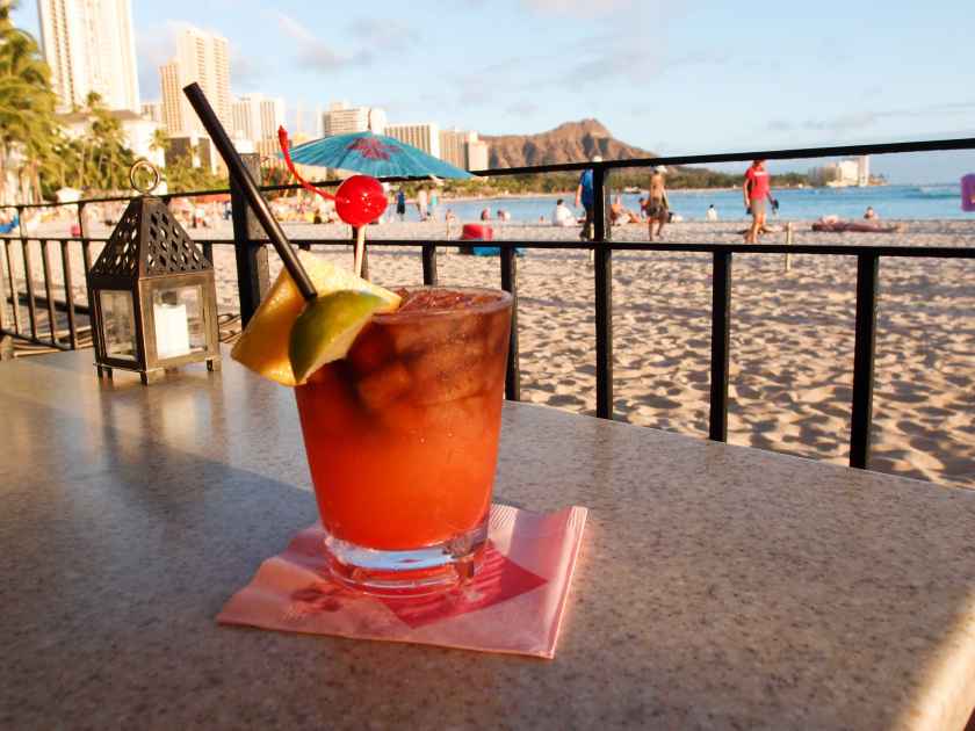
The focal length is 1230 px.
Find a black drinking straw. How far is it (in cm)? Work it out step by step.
Pixel: (251, 189)
Edge pixels: (190, 85), (313, 298)
Span in pixels = sqrt((313 - 190)**2 + (298 - 85)**2) = 246 px
True span ~ 8.3 cm
Depth = focal length * true span / span in pixels = 1230 * 8.3 / 246 = 41.5 cm
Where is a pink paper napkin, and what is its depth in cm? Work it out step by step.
Pixel: (433, 620)
Edge pixels: (217, 616), (569, 578)
Span in pixels = sqrt((569 - 217)**2 + (616 - 578)**2) = 354 px
True span ~ 12.5 cm
Depth = focal length * true span / span in pixels = 1230 * 12.5 / 354 = 43.4 cm
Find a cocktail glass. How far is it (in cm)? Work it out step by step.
Pixel: (411, 441)
Edge pixels: (378, 594), (441, 290)
Span in pixels = sqrt((441 - 378)**2 + (594 - 290)**2) = 310 px
True span ~ 11.2 cm
Depth = focal length * true span / span in pixels = 1230 * 11.2 / 310 = 44.4 cm
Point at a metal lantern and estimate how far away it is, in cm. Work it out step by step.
Pixel: (152, 292)
Edge pixels: (143, 160), (157, 378)
Span in pixels = sqrt((157 - 143)**2 + (378 - 160)**2) = 218 px
True span ~ 15.3 cm
Depth = focal length * true span / span in pixels = 1230 * 15.3 / 218 = 86.3 cm
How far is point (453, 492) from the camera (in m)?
0.448
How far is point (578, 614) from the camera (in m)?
0.422
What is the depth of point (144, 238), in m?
0.843
